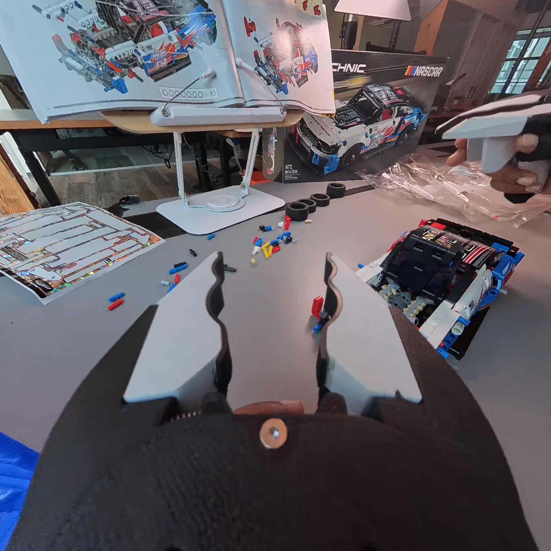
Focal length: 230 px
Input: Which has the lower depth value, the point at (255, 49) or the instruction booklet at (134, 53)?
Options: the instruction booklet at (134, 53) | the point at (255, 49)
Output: the instruction booklet at (134, 53)
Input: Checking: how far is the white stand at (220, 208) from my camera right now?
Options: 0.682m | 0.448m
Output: 0.448m
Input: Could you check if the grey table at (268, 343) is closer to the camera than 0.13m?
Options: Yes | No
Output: No
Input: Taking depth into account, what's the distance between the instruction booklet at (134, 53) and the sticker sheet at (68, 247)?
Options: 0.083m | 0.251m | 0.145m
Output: 0.251m
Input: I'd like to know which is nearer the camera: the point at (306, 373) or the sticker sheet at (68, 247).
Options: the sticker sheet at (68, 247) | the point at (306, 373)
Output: the point at (306, 373)
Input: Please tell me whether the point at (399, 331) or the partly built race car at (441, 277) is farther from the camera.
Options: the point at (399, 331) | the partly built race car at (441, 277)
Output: the partly built race car at (441, 277)
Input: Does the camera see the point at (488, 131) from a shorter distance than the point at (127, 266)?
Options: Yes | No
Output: Yes
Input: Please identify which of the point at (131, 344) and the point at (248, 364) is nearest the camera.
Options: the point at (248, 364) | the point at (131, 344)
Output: the point at (131, 344)
